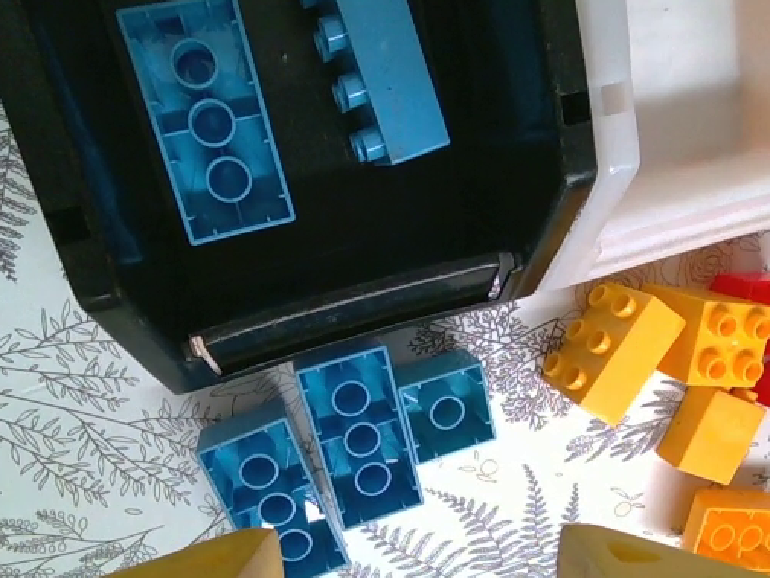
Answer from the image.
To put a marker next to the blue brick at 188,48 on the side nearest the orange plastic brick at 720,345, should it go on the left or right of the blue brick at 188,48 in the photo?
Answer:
Right.
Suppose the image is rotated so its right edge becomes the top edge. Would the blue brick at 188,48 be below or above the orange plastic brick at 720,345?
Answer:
Below.
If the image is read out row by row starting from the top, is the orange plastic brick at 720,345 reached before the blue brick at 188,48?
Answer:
No.
